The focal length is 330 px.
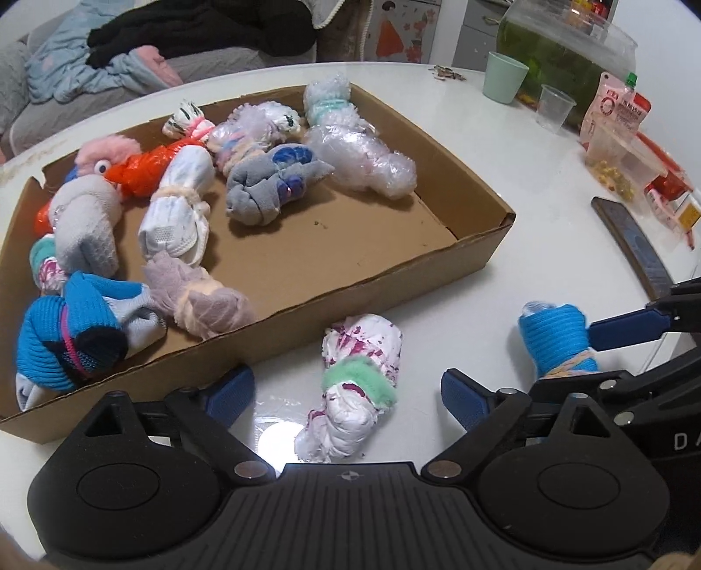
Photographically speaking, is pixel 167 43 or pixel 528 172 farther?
pixel 167 43

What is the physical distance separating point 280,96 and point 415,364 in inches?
10.21

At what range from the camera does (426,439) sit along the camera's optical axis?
0.478ft

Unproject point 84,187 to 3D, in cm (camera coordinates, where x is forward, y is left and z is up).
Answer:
(15.4, 17.7, 7.2)

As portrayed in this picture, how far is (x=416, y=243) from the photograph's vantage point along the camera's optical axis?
0.212 meters

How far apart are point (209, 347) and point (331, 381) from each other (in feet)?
0.166

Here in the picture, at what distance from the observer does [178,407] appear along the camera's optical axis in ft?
0.267

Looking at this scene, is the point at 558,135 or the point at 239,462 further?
the point at 558,135

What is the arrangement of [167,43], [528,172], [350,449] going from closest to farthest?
[350,449]
[528,172]
[167,43]

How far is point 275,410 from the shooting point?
0.477 ft

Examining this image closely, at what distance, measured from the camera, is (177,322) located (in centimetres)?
14.2

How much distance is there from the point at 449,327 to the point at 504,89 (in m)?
0.475

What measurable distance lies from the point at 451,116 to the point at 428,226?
0.789 feet

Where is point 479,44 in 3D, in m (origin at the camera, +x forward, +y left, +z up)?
(0.981, -0.525, 1.042)

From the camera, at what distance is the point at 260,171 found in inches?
7.24

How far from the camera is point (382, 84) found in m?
0.401

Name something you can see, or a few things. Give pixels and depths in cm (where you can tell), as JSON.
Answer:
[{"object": "green band", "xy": [359, 382]}, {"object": "green cup", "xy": [504, 81], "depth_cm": 41.1}, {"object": "cardboard tray", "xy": [482, 259], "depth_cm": 19.5}, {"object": "clear cup", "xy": [554, 108]}]

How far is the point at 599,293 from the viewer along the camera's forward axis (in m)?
0.217
